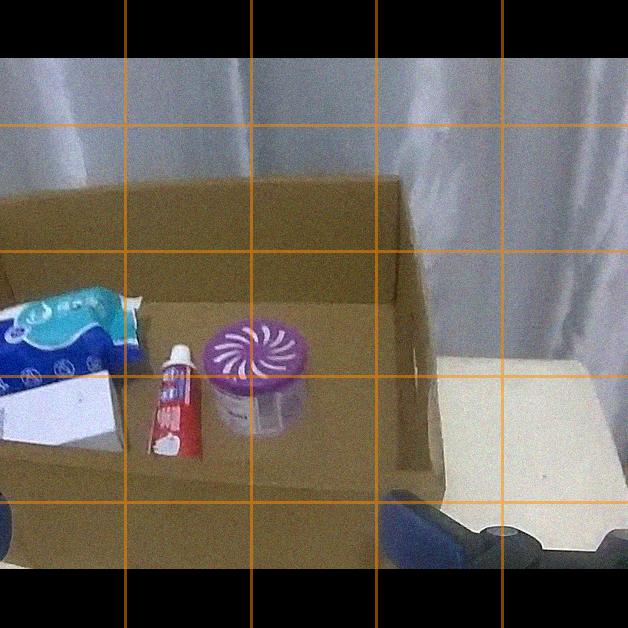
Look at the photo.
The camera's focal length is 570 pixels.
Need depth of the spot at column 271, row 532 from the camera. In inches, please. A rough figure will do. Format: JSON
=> {"answer_in": 9}
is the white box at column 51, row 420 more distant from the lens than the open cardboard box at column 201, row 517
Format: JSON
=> {"answer": true}
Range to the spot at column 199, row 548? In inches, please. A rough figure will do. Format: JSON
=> {"answer_in": 9}
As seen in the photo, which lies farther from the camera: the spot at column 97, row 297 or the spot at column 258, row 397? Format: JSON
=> {"answer": "spot at column 97, row 297"}
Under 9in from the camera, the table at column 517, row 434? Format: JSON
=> {"answer": false}
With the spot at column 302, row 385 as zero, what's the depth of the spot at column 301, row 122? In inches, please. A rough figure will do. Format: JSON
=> {"answer_in": 6}
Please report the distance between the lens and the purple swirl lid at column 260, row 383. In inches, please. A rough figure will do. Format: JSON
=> {"answer_in": 13}
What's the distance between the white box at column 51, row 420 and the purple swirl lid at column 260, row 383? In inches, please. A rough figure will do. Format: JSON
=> {"answer_in": 5}
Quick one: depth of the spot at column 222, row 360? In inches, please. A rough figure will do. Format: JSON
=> {"answer_in": 14}
